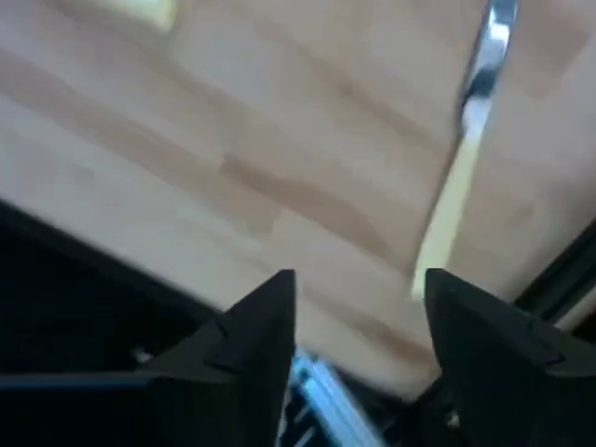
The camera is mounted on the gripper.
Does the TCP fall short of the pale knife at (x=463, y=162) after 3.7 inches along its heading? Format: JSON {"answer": true}
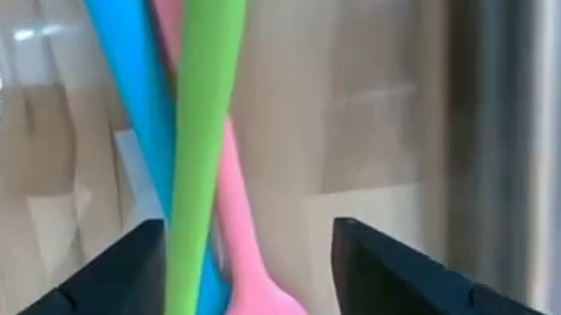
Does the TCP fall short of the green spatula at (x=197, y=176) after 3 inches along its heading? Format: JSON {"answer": false}
